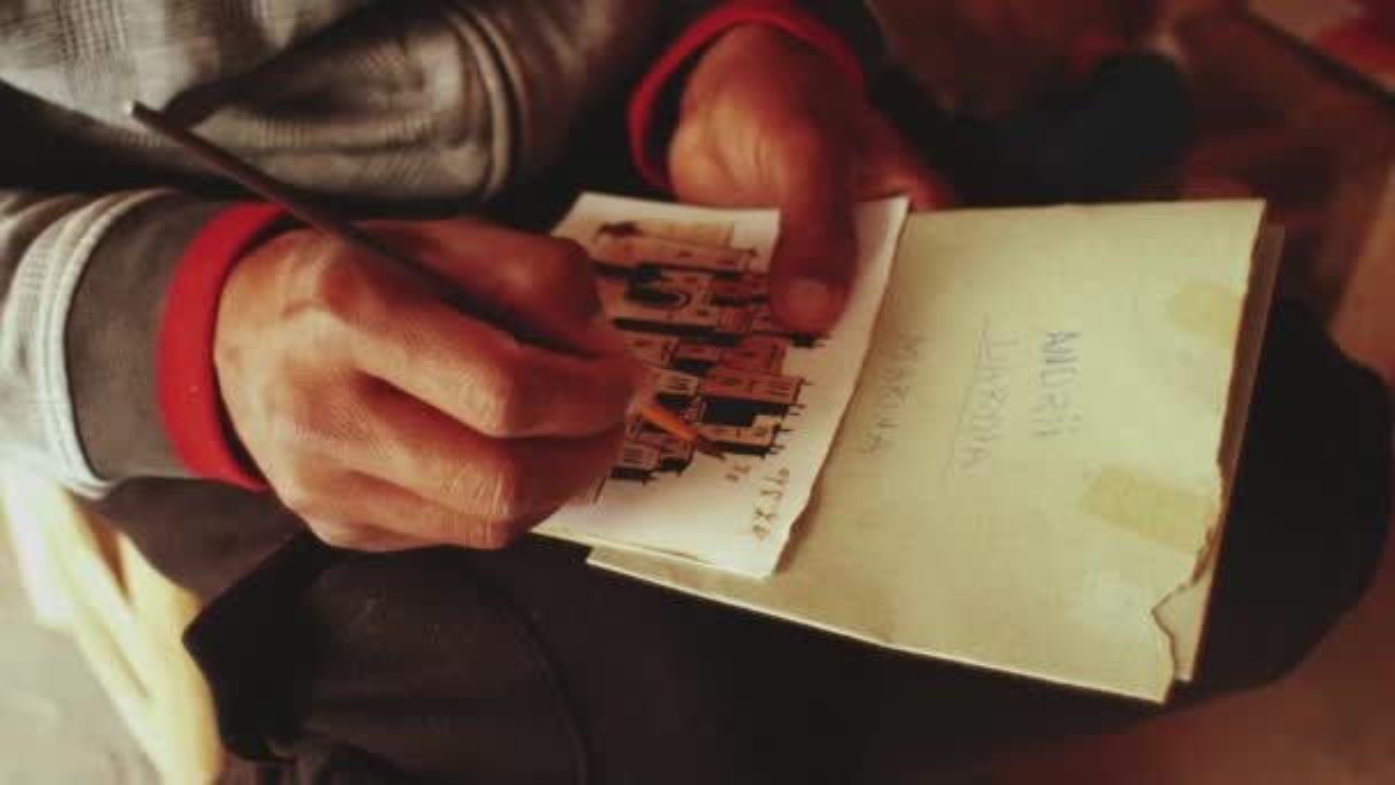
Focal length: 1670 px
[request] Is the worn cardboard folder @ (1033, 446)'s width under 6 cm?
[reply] no
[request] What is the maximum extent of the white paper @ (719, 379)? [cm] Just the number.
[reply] 11.8
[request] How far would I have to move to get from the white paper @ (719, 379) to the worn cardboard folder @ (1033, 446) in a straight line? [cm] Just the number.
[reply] 10.8
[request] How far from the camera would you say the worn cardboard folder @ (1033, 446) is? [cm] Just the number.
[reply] 52.0
